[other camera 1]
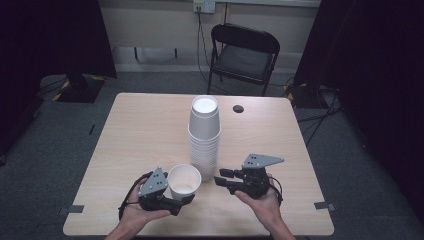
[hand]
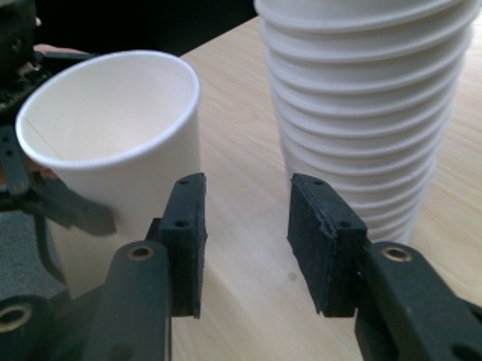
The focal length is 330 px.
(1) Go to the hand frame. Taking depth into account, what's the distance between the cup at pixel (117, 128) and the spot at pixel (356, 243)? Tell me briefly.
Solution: About 161 millimeters apart.
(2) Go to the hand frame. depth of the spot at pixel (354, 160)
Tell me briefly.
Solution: 160 millimeters or so.
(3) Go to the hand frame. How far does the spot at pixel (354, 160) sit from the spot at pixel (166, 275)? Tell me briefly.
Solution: Just about 124 millimeters.
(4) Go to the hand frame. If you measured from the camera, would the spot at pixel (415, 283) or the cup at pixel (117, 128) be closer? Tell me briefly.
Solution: The spot at pixel (415, 283), it seems.
